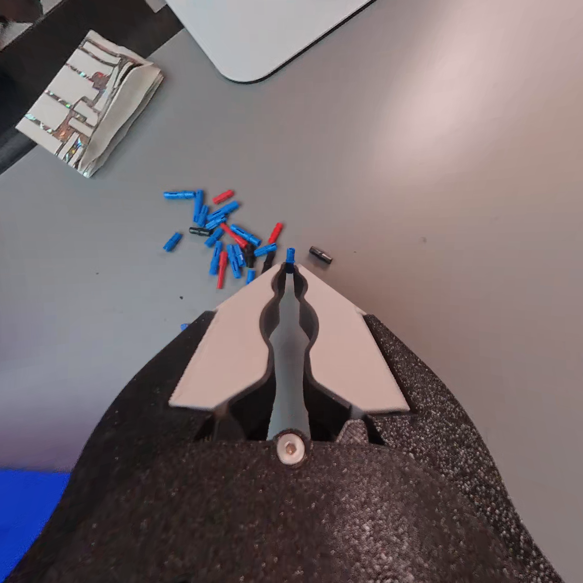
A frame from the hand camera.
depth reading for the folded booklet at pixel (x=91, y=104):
19.3 centimetres
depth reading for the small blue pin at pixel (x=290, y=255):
15.2 centimetres
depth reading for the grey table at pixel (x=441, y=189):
15.9 centimetres
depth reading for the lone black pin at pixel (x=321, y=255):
15.8 centimetres
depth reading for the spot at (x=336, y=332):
8.7 centimetres
